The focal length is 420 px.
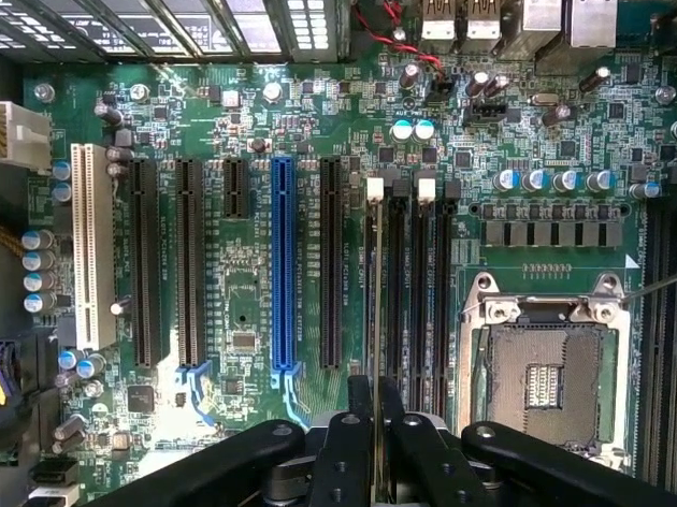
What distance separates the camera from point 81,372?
182 millimetres

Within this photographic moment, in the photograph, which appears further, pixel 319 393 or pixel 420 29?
pixel 319 393

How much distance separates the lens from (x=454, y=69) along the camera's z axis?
182 millimetres

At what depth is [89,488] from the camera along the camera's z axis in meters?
0.192

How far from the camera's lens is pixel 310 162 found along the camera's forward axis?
18.5cm

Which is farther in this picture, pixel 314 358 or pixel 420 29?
pixel 314 358

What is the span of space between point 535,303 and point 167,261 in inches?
6.48

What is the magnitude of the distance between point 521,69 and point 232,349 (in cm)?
17.7

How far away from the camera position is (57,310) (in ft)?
0.619

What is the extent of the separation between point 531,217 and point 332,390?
117 mm

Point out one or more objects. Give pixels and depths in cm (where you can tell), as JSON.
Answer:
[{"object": "open CPU socket", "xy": [545, 373], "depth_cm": 18.7}, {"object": "ram", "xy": [375, 308]}, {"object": "white latch", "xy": [375, 189], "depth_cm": 16.9}, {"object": "board", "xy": [254, 125], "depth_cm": 18.5}]

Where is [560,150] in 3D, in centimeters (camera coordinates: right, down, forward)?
(9.7, -4.5, 18.4)

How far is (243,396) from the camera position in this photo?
190 mm

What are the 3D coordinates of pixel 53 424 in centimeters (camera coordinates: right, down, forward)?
(-12.7, 7.6, 18.5)

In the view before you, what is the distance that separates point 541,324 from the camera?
0.607 ft

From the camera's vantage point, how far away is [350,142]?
18.5cm
